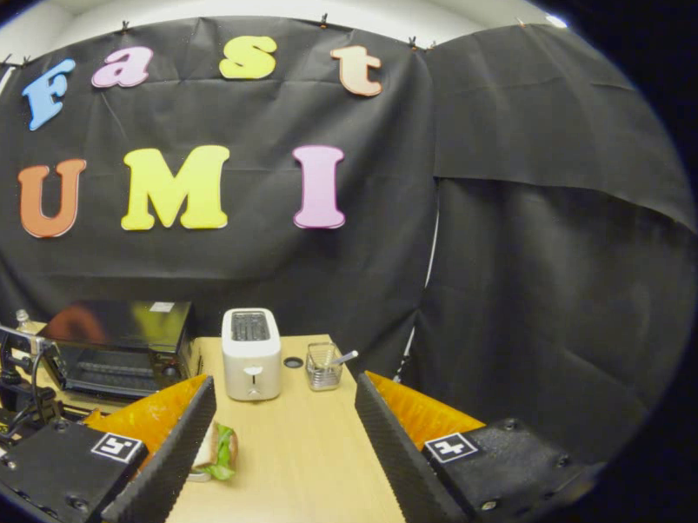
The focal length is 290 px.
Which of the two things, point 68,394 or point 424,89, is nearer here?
point 68,394

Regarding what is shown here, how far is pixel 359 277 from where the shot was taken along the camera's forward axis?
0.94 metres

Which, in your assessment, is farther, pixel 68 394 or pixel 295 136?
pixel 295 136

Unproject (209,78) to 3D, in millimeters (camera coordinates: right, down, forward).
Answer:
(-395, -695, 635)

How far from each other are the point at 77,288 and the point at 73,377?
42.5cm

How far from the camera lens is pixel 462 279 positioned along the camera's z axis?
843 mm

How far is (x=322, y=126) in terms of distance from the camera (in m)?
0.80

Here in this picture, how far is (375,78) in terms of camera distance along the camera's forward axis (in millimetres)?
823

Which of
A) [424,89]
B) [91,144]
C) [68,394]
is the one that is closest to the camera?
[68,394]

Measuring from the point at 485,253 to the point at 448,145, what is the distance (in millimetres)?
434

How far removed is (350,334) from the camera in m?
0.98

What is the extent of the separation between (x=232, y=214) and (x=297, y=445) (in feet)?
2.33

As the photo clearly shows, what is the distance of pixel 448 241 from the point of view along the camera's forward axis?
2.983 feet

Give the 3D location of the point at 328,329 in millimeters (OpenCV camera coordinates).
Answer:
(-66, 269, 944)

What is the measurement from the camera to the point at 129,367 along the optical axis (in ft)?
1.43

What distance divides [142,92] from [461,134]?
1.06 m

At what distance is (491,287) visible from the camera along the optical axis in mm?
731

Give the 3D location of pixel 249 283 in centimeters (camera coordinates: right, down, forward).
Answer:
(-30.4, 7.8, 81.7)

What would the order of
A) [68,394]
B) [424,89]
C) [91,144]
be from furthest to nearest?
[424,89] > [91,144] > [68,394]

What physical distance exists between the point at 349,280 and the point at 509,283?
1.703 ft

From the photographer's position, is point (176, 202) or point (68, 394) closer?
point (68, 394)

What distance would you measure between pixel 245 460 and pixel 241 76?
1.16 meters

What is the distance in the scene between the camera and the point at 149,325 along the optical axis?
42.6 centimetres
